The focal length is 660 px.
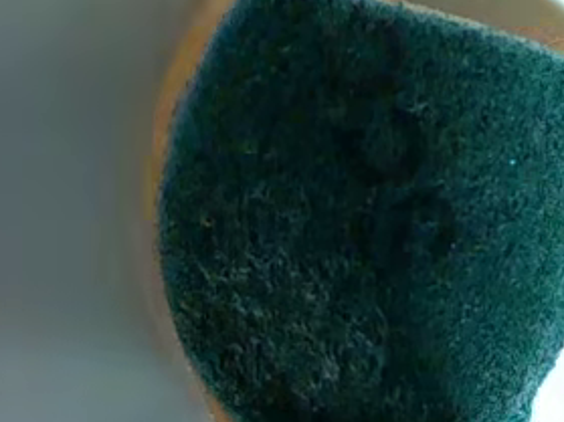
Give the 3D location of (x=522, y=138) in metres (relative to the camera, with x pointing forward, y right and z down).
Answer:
(0.084, 0.032, -0.010)

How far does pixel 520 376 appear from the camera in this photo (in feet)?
0.28

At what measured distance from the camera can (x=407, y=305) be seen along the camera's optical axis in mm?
82

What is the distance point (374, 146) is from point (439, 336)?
2.5cm

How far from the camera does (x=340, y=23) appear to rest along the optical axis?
0.08 metres

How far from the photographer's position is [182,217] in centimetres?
8.7

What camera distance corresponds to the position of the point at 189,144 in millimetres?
87

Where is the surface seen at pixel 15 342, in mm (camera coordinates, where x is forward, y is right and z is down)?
(100, -37, 19)

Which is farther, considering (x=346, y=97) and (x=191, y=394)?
(x=191, y=394)

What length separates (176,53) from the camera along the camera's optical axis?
0.327ft

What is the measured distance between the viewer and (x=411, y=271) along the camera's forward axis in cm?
8.2

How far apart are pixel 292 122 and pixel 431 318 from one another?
0.099 ft

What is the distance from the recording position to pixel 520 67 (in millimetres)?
83

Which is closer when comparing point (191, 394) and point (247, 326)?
point (247, 326)

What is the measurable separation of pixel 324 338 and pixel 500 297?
0.078ft

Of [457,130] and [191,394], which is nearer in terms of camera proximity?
[457,130]

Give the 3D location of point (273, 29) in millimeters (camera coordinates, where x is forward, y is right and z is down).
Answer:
(83, 0, -22)

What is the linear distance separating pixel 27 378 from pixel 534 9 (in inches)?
3.87

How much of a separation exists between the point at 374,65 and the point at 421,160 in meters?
0.01

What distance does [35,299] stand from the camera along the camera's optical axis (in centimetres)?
10.0

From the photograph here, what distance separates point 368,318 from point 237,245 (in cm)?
1.9
